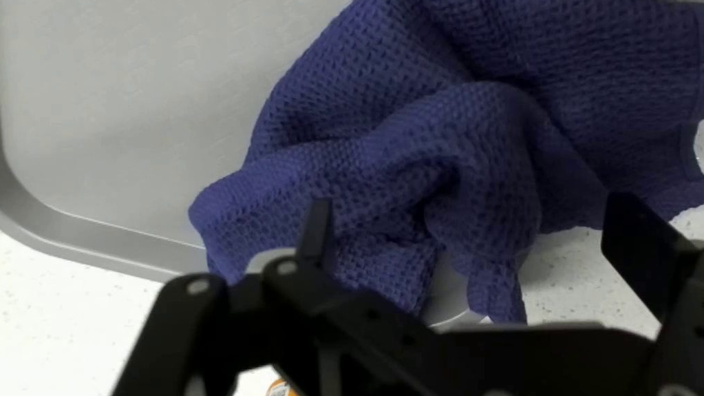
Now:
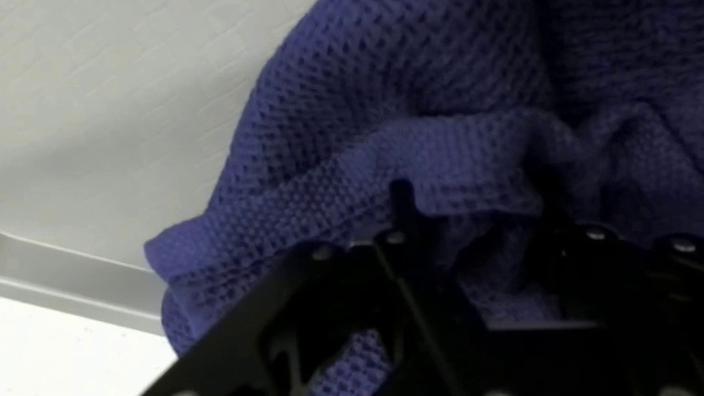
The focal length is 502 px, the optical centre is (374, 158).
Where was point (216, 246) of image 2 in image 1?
[231, 198]
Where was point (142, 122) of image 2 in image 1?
[172, 116]
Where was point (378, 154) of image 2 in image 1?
[340, 135]
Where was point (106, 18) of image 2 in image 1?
[150, 44]
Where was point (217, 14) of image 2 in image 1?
[229, 41]
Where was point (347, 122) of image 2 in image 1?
[318, 114]
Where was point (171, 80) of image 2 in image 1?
[194, 87]
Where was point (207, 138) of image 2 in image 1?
[219, 127]
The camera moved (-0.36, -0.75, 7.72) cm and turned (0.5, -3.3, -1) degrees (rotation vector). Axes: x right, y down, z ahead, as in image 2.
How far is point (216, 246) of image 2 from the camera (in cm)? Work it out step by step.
In image 1: (231, 198)
Lens distortion: small
Corrected for the turn = (231, 198) rotated by (-0.5, 3.3, 1) degrees = (261, 200)
Disparity in y = 200 − 246 = -46 px
Pixels from centre = 200 − 158 = 42 px
Depth = (focal length × move down − pixels from centre × move ahead) / disparity = (502 × (-0.75) − 42 × 7.72) / (-46) = (-376.5 − 324.24) / (-46) = -700.74 / (-46) = 15.2 cm
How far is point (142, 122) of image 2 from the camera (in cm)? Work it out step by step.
In image 1: (172, 116)
Lens distortion: small
Corrected for the turn = (172, 116) rotated by (-0.5, 3.3, 1) degrees = (206, 118)
Disparity in x = 206 − 142 = 64 px
Pixels from centre = 206 − 374 = -168 px
Depth = (focal length × move right − pixels from centre × move ahead) / disparity = (502 × (-0.36) − (-168) × 7.72) / 64 = (-180.72 − (-1296.96)) / 64 = 1116.24 / 64 = 17.4 cm
